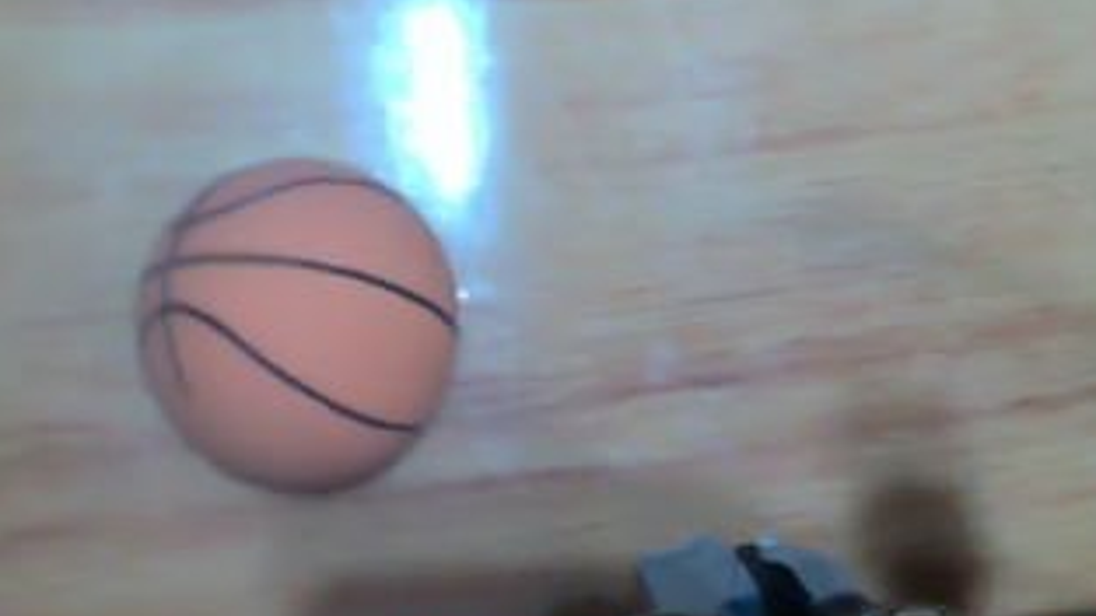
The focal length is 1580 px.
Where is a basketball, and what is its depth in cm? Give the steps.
Location: (295, 285)
Edge pixels: (185, 210), (415, 440)
Size in the image = √((415 - 185)² + (440 - 210)²) = 325 px
Real size ≈ 5.9 cm
Depth = focal length × real size / size in the image = 1580 × 5.9 / 325 = 28.7 cm
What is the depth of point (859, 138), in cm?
33.8
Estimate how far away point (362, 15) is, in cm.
33.4
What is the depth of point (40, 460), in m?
0.326
